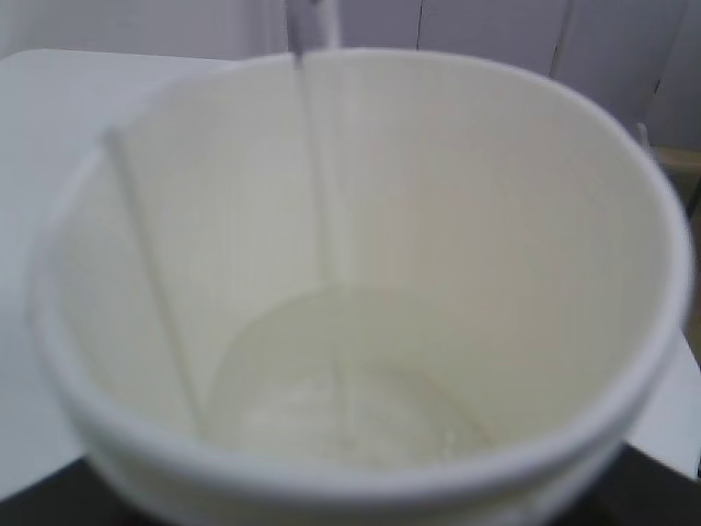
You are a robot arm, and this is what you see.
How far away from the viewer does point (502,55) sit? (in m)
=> ~1.510 m
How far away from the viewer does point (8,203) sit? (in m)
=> ~0.344 m
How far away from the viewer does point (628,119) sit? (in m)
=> ~1.665 m
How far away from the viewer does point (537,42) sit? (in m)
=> ~1.492 m
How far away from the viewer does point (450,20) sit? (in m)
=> ~1.455 m
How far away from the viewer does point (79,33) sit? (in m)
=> ~0.625 m
